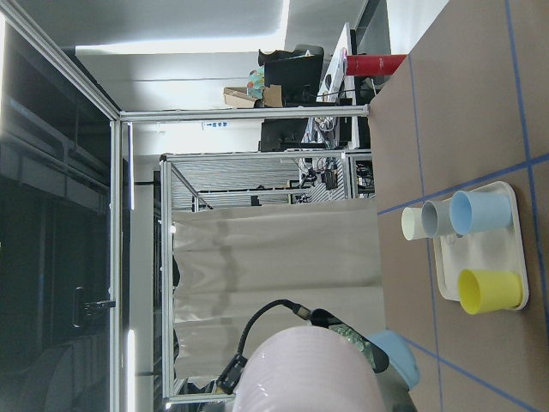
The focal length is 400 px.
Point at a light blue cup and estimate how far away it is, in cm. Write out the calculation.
Position in the image: (475, 210)
Edge pixels: (480, 192), (480, 231)
Span in pixels = 231 - 192 = 39 px
True span ≈ 6.5 cm
Depth = focal length * true span / span in pixels = 400 * 6.5 / 39 = 66.7 cm
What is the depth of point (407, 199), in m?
1.135
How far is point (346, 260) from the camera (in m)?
1.992
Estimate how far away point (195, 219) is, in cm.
198.7
